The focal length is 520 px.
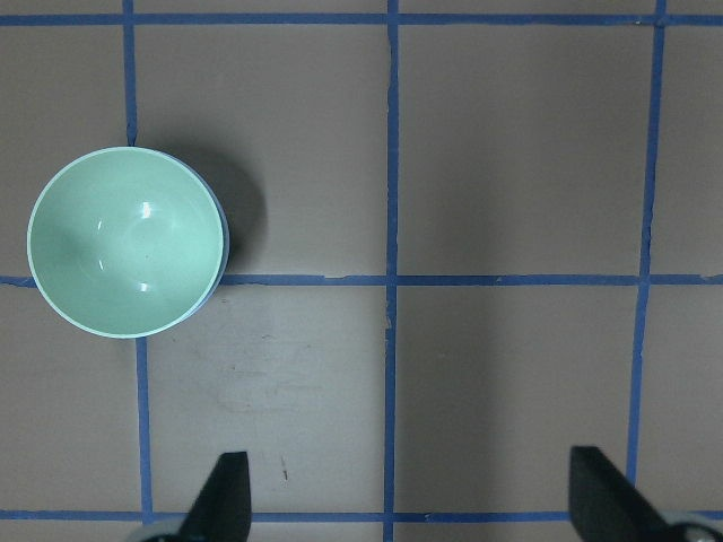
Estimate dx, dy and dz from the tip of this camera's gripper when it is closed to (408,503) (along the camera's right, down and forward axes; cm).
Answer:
(3.1, 17.3, 36.4)

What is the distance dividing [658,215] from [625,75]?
0.134 m

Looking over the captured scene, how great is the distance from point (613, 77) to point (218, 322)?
437mm

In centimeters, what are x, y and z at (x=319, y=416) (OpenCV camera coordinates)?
(-4.5, 14.1, 51.5)

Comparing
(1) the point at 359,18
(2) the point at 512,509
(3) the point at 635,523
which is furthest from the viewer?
(2) the point at 512,509

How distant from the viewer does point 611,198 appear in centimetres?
49.5

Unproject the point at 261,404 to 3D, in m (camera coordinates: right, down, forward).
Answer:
(-0.101, 0.129, 0.514)

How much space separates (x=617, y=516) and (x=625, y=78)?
0.473 meters

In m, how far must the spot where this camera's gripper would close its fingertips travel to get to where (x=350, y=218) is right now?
0.354

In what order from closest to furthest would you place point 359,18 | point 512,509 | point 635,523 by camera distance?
point 635,523
point 359,18
point 512,509

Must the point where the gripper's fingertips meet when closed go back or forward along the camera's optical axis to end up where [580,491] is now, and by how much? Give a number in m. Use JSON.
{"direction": "back", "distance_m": 0.022}

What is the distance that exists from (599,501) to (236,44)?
475 millimetres

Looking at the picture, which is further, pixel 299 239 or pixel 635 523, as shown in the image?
pixel 299 239

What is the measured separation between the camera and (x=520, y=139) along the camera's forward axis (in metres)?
0.489

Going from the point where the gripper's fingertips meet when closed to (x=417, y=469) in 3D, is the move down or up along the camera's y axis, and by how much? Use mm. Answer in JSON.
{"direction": "down", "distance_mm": 138}

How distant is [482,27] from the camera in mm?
479

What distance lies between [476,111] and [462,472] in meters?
0.351

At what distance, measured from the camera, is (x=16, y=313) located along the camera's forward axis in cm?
50.3

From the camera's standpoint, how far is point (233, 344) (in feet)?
1.668

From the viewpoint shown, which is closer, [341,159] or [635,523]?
[635,523]

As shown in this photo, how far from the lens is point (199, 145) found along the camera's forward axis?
0.489m

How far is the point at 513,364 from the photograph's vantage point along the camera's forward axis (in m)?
0.511

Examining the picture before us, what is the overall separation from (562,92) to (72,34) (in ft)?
1.484

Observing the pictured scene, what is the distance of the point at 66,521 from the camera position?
52.4 centimetres

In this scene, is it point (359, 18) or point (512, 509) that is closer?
point (359, 18)

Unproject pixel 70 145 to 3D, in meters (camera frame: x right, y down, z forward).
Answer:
(-0.274, -0.120, 0.488)

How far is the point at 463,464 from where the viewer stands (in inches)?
20.50
